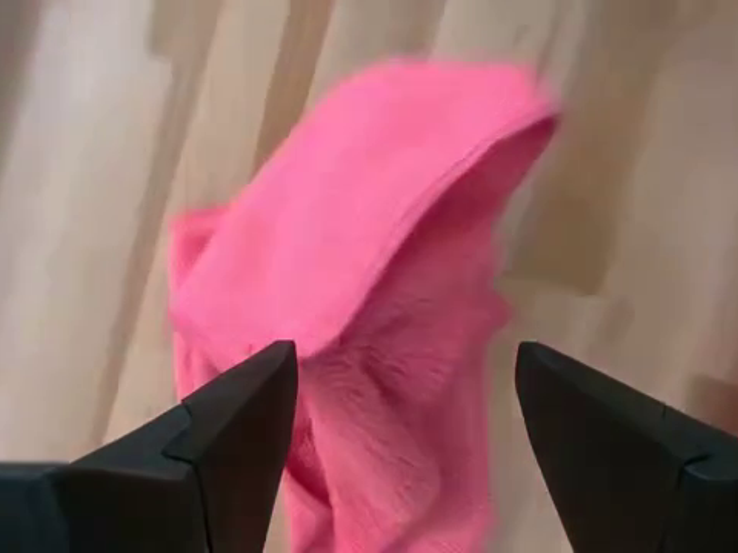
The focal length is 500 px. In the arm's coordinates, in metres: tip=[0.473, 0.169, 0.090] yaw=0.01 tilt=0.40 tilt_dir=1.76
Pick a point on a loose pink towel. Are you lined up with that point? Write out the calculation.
Loose pink towel: at (365, 263)
Spot straight below the gripper: (412, 353)
Gap right in the picture ≈ -0.012 m
Gap up in the picture ≈ 0.024 m
Picture right, in the arm's axes = (cos(yaw), sin(yaw)) = (cos(0.01), sin(0.01)) = (1.000, 0.010)
Picture up, in the arm's axes = (-sin(yaw), cos(yaw)) = (-0.010, 1.000)
Move = gap right · picture right + gap up · picture up = -0.012 · (1.000, 0.010) + 0.024 · (-0.010, 1.000) = (-0.012, 0.024) m
Goal = tip + move = (0.473, 0.169) + (-0.012, 0.024) = (0.461, 0.193) m
Length of the move = √((-0.012)² + 0.024²) = 0.027 m
Lined up (within 0.02 m)? 0.027 ≥ 0.02, so no
